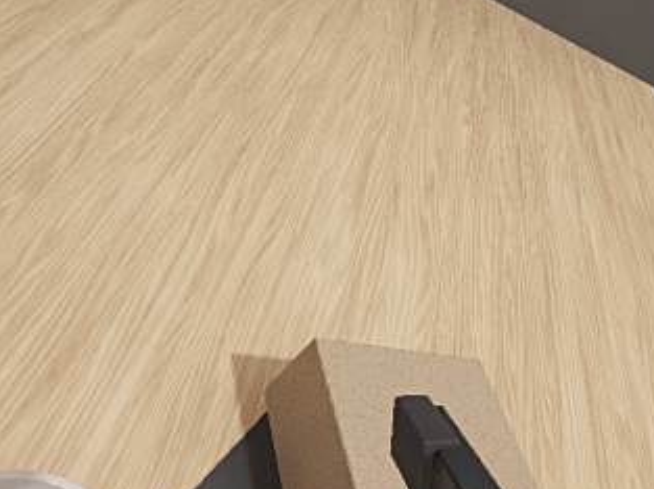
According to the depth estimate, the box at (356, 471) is 32.5 centimeters from the camera.
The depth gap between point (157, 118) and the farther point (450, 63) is 34.0 centimeters.
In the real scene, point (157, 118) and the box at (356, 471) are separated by 29.8 centimeters, point to point.
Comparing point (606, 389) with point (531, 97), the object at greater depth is point (531, 97).
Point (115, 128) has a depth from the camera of 46.8 centimeters.
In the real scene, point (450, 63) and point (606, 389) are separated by 42.2 centimeters, point to point.
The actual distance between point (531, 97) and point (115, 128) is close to 58.8 centimeters.
